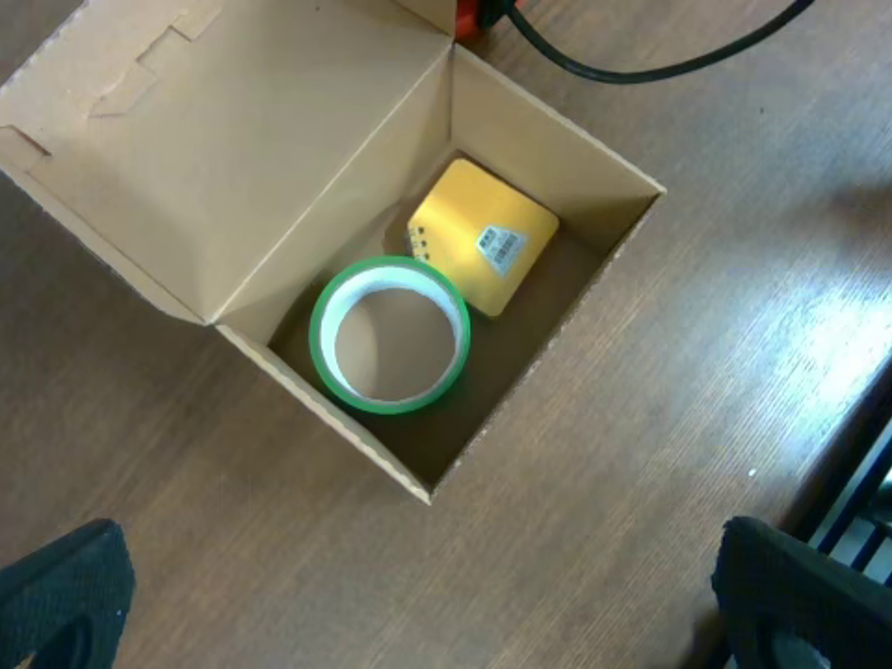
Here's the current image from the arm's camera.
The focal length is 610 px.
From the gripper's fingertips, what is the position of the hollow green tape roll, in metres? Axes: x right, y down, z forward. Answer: (-0.024, -0.069, 0.244)
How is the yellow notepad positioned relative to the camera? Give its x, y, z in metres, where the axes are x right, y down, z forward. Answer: (0.031, -0.067, 0.380)
